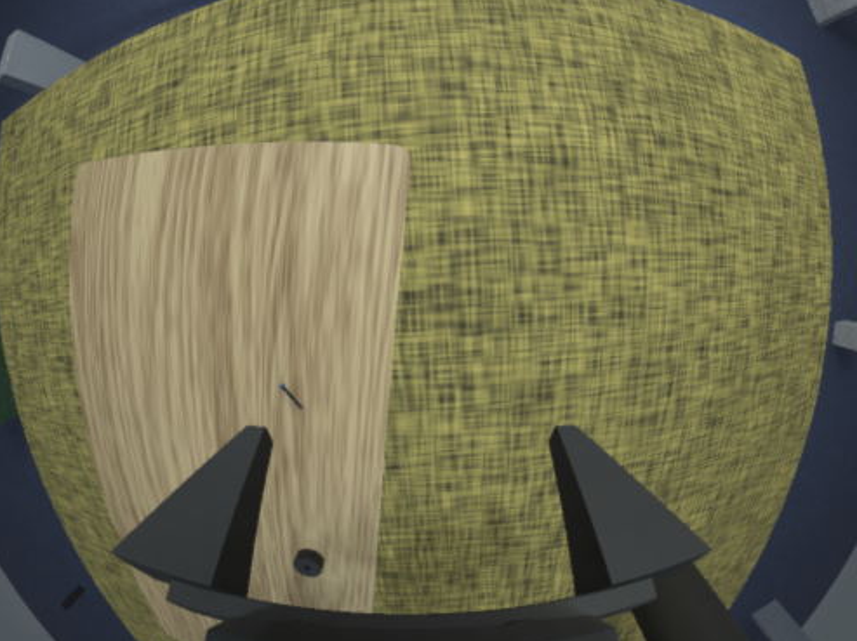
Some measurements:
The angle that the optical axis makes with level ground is 80°.
